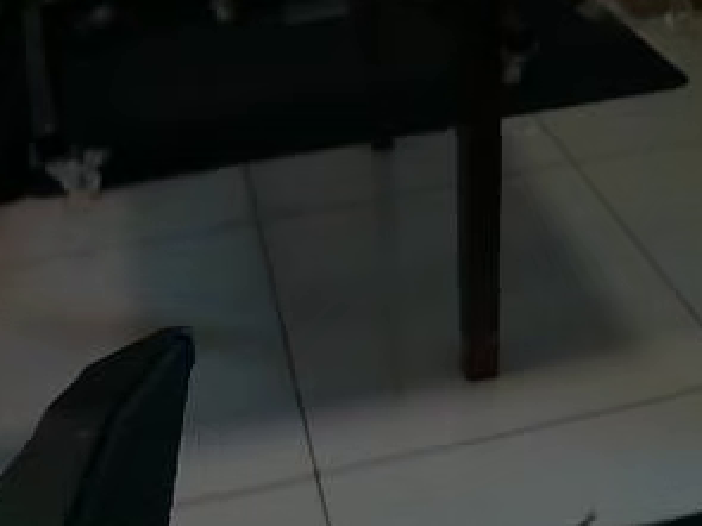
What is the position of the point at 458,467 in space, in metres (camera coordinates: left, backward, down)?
(-0.123, -1.118, 0.235)

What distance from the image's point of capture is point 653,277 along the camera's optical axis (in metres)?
1.364

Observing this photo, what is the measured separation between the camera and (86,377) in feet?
0.319

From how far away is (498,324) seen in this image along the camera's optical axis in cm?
119.3

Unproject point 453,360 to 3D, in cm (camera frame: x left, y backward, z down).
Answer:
(-13.3, -126.1, 12.6)

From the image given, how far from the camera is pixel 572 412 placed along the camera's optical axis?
3.837ft

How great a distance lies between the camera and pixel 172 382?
3.98 inches

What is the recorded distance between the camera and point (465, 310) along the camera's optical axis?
1.164 metres

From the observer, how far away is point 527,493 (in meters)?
1.081

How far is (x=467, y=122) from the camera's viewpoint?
1.002m

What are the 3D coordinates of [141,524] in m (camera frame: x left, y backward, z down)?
(0.018, -0.086, 0.023)

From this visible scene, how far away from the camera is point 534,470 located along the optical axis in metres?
1.108
